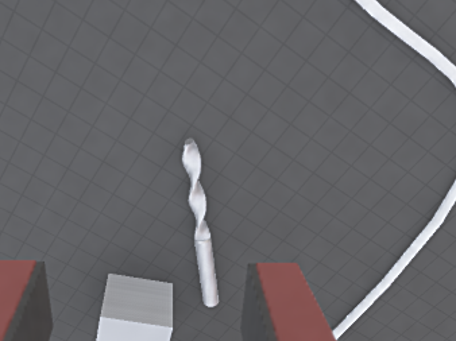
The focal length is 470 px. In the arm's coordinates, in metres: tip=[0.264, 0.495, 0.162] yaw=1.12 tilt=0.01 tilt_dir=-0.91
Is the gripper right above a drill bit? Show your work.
Drill bit: at (201, 225)
Where the gripper would land: (156, 143)
Offset right in the picture ~ 0.021 m
Offset up in the picture ~ -0.036 m
Picture right, in the arm's axes = (cos(yaw), sin(yaw)) = (cos(1.12), sin(1.12)) = (0.436, 0.900)
Picture up, in the arm's axes = (-sin(yaw), cos(yaw)) = (-0.900, 0.436)
Move = offset right * picture right + offset up * picture up = 0.021 * (0.436, 0.900) + (-0.036) * (-0.900, 0.436) = (0.042, 0.003) m
Goal = tip + move = (0.264, 0.495) + (0.042, 0.003) = (0.306, 0.498) m
Length of the move = sqrt(0.042**2 + 0.003**2) = 0.042 m
Lined up (within 0.02 m)? 0.042 >= 0.02, so no
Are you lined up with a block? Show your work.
Block: at (134, 326)
Where the gripper would land: (156, 143)
Offset right in the picture ~ -0.009 m
Offset up in the picture ~ -0.075 m
Picture right, in the arm's axes = (cos(yaw), sin(yaw)) = (cos(1.12), sin(1.12)) = (0.436, 0.900)
Picture up, in the arm's axes = (-sin(yaw), cos(yaw)) = (-0.900, 0.436)
Move = offset right * picture right + offset up * picture up = -0.009 * (0.436, 0.900) + (-0.075) * (-0.900, 0.436) = (0.064, -0.041) m
Goal = tip + move = (0.264, 0.495) + (0.064, -0.041) = (0.328, 0.454) m
Length of the move = sqrt(0.064**2 + (-0.041)**2) = 0.076 m
Lined up (within 0.02 m)? 0.076 >= 0.02, so no
